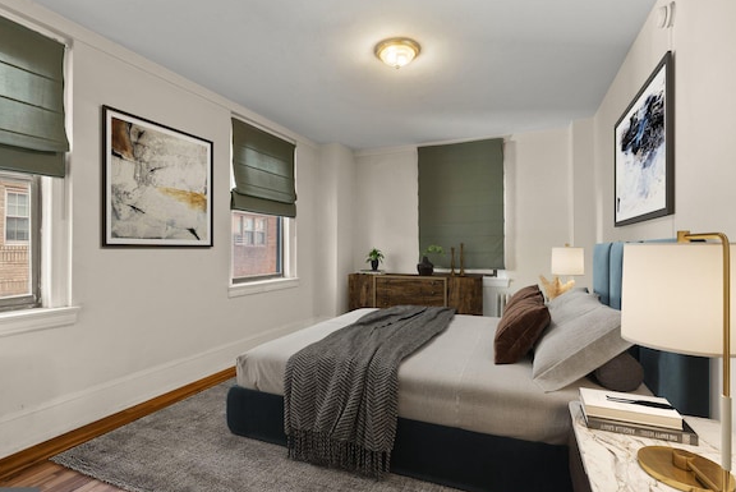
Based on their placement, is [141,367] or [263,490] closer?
[263,490]

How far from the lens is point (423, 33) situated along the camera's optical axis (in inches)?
99.9

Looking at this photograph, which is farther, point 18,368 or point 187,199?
point 187,199

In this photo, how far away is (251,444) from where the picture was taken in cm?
223

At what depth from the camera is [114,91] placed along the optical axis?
8.81 feet

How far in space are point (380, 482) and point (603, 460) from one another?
1.10m

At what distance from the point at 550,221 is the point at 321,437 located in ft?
12.6

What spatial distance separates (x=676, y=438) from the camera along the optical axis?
1246mm

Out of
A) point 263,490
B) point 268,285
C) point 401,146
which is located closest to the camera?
point 263,490

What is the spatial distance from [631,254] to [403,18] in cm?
199

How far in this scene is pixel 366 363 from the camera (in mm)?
2006

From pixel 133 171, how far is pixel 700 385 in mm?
3427

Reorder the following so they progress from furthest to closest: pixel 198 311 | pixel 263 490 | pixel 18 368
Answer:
1. pixel 198 311
2. pixel 18 368
3. pixel 263 490

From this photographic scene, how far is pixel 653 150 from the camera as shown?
2223 mm

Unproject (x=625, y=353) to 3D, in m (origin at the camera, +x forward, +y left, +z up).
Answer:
(1.77, -1.14, -0.47)

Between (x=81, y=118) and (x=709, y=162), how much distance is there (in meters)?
3.37

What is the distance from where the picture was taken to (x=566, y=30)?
8.19 feet

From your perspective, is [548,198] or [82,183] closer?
[82,183]

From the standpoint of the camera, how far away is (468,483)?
6.00 ft

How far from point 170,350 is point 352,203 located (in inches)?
125

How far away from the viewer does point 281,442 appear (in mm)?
2201

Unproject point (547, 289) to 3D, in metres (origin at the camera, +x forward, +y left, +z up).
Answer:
(3.64, -1.64, -0.40)

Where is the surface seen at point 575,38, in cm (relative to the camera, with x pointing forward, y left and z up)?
(261, -136, 136)
